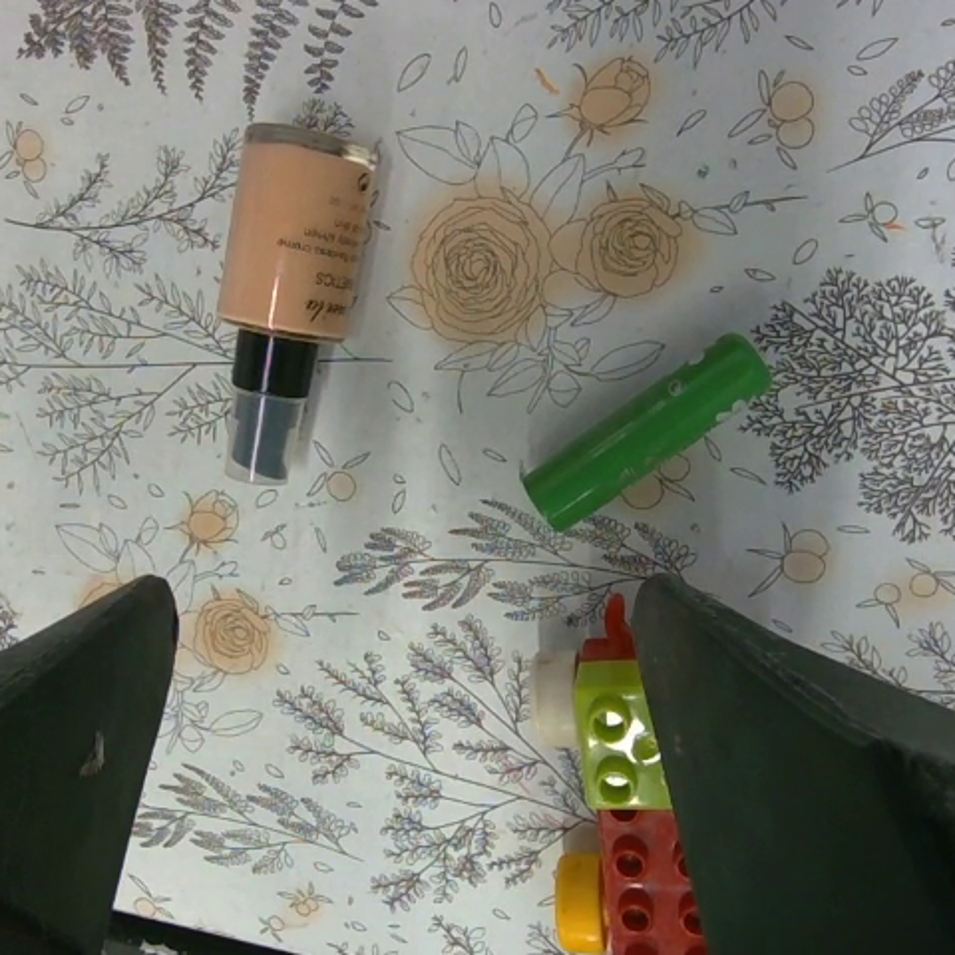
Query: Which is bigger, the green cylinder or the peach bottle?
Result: The peach bottle
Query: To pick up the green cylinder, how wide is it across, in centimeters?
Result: 1.8 cm
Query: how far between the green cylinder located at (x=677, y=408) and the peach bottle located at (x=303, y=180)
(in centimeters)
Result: 11.2 cm
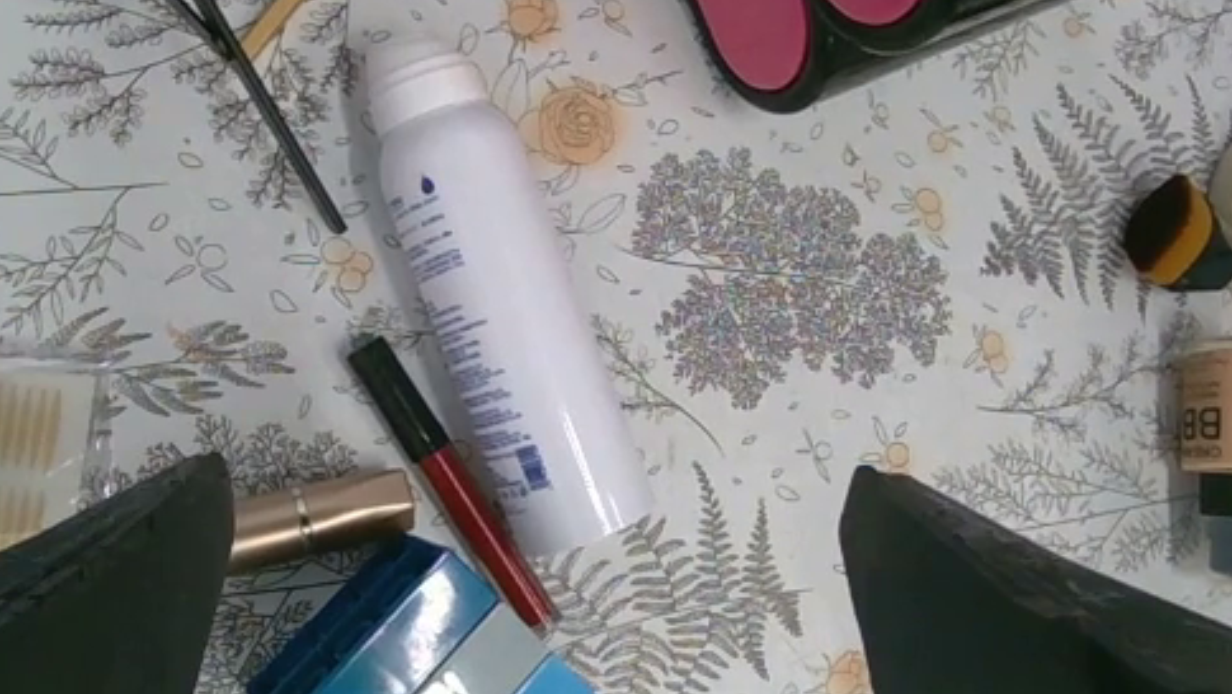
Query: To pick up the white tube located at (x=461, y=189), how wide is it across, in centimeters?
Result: 4.2 cm
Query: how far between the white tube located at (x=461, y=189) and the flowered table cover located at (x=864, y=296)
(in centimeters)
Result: 16.8 cm
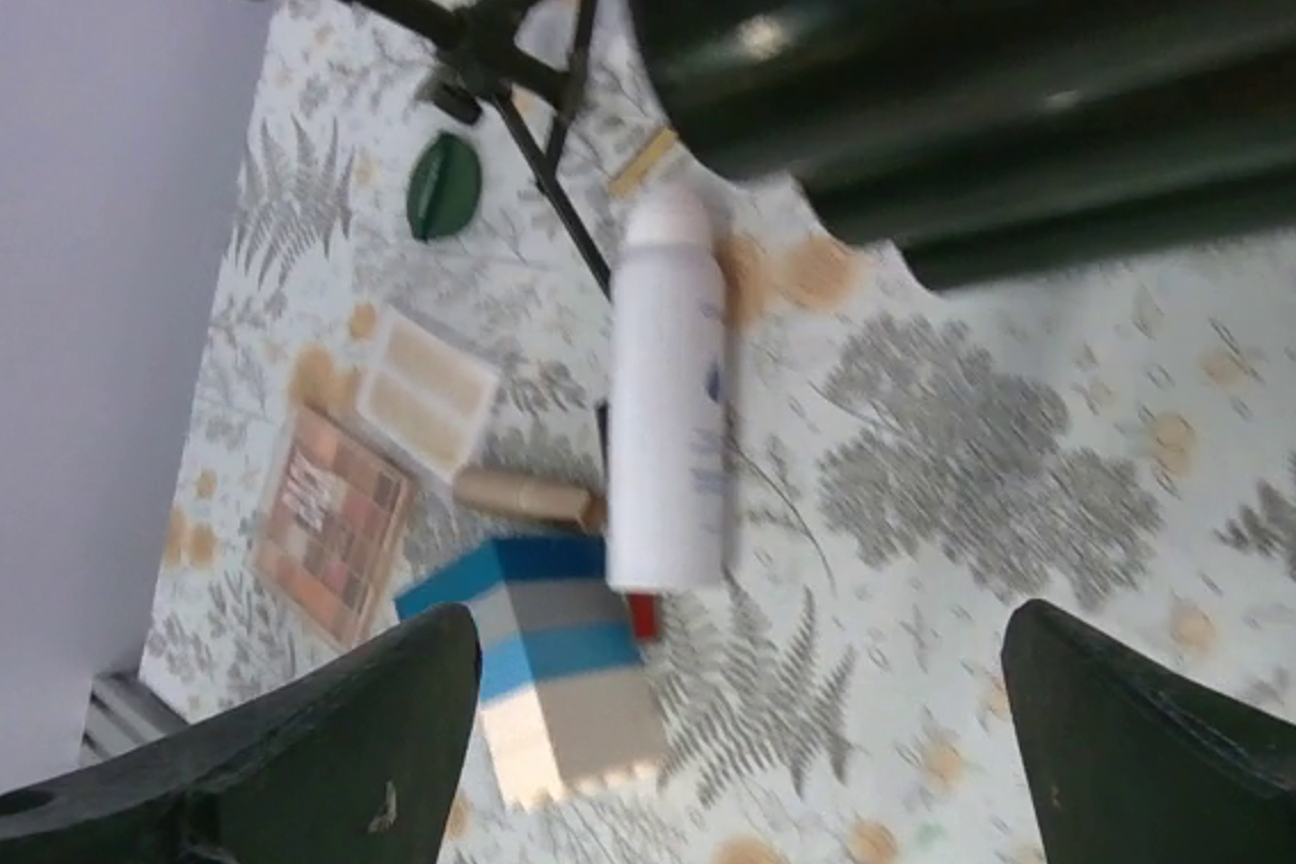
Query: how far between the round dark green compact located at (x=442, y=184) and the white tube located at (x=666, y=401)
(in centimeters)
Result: 20.4 cm
